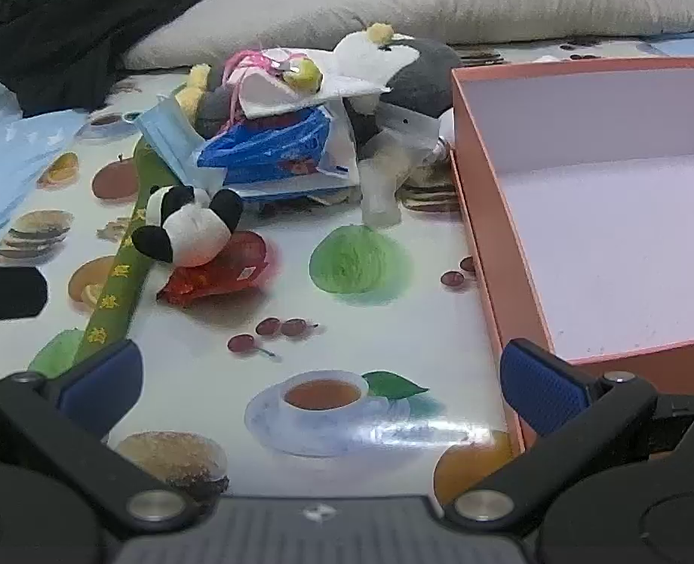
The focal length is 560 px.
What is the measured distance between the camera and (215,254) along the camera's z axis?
0.461m

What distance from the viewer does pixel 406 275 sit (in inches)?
18.48

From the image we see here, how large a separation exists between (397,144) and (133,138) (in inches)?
14.74

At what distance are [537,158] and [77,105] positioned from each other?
692mm

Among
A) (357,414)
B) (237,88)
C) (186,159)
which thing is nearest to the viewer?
(357,414)

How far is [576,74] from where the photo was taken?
476 mm

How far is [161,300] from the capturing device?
47.8 cm

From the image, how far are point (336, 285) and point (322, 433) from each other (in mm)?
141

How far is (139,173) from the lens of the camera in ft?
1.877

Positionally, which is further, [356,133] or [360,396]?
[356,133]

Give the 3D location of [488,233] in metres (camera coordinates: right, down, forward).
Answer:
(0.100, -0.033, 0.387)

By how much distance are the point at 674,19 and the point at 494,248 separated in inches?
27.11

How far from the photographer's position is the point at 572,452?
0.071 m

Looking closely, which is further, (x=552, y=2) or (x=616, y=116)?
(x=552, y=2)

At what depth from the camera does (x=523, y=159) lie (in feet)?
1.772

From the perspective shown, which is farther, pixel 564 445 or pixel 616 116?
pixel 616 116

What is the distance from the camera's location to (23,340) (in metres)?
0.453

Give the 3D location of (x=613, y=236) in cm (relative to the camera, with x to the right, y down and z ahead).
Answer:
(23.9, -3.5, 46.1)

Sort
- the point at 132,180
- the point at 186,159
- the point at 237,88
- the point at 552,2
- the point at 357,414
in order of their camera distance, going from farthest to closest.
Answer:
the point at 552,2
the point at 132,180
the point at 186,159
the point at 237,88
the point at 357,414

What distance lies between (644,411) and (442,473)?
0.277m

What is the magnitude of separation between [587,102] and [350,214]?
0.261 metres

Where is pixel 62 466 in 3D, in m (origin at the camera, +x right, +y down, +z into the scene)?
(-0.036, 0.025, 0.063)

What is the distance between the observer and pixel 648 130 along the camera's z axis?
0.511 meters
